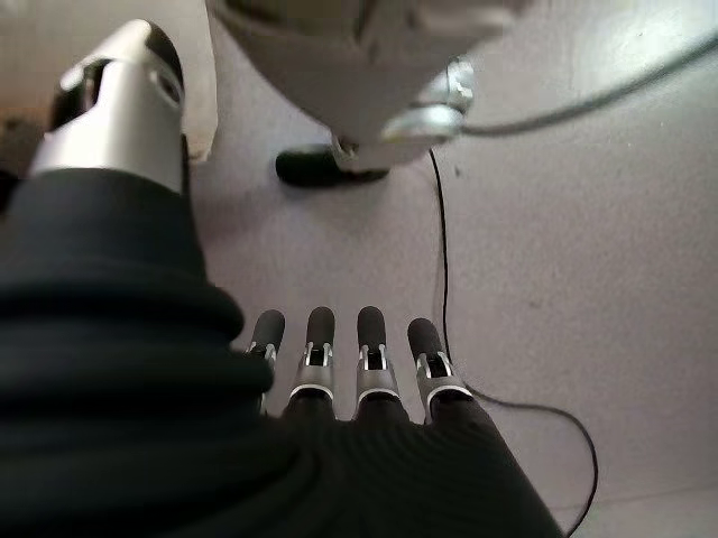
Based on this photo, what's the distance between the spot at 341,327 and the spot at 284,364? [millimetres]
104 mm

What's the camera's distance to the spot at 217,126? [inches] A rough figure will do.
20 in

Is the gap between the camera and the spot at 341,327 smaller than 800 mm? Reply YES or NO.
YES

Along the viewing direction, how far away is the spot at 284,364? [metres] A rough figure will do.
0.55 m

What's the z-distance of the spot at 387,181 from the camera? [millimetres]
540 mm

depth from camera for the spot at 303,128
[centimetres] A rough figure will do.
52 cm

